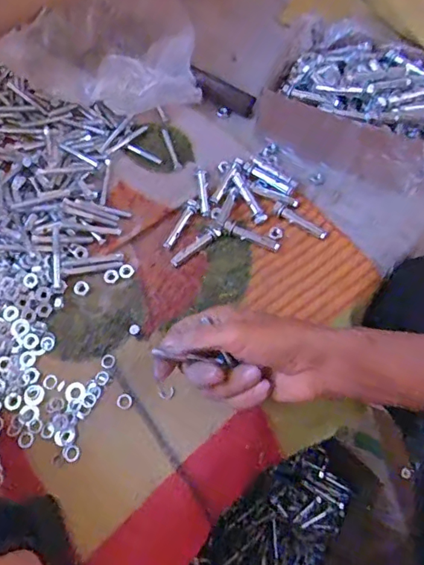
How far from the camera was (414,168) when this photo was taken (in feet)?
1.431

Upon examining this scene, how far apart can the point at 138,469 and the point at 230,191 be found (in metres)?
0.263

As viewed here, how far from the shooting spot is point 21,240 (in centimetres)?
42.0

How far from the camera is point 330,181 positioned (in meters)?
0.483

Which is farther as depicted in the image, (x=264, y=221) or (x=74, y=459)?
(x=264, y=221)

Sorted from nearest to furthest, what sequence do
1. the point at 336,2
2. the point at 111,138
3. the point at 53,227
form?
the point at 53,227
the point at 111,138
the point at 336,2

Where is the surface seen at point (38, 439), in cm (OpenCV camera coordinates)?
(-13.8, 12.3, 37.9)

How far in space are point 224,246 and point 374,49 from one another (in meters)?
0.260

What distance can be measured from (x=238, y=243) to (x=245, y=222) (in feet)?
0.082

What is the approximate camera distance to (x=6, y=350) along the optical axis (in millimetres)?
402

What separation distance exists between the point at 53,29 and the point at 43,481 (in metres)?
0.511

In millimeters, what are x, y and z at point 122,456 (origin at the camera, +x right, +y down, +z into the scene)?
(-71, 134, 379)

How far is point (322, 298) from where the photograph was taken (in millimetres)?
441

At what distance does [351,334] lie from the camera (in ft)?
1.108

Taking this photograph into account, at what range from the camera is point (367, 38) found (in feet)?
1.553

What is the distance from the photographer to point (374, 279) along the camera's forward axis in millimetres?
448

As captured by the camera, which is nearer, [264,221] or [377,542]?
[264,221]

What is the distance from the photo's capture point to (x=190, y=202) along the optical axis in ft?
1.506

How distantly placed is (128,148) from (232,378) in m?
0.280

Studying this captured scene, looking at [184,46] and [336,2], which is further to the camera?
[336,2]

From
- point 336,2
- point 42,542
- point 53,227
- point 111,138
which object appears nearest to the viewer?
point 42,542

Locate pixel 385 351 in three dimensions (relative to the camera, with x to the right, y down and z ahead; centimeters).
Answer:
(11.5, 4.4, 33.2)

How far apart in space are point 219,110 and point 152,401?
0.319 metres
